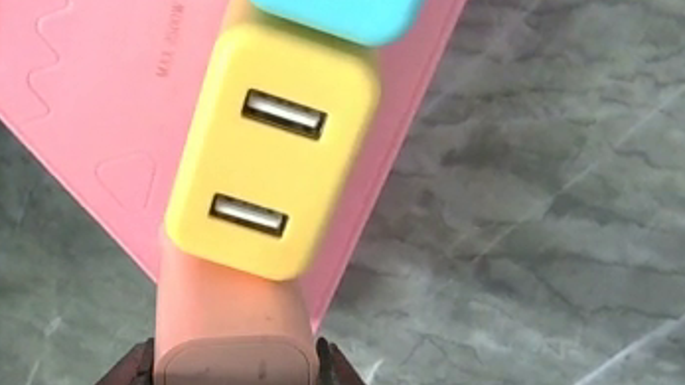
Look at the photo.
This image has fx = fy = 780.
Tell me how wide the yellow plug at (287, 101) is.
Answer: 0.025 meters
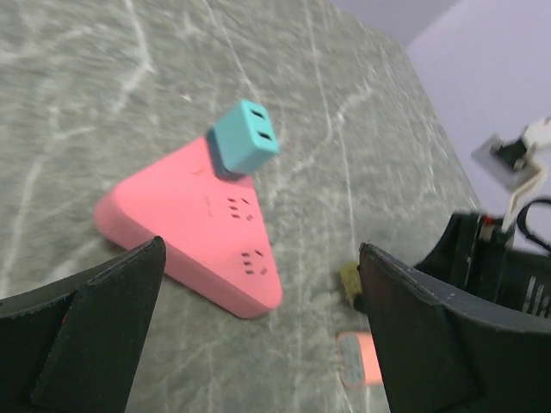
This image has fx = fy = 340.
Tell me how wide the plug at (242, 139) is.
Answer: 0.052 meters
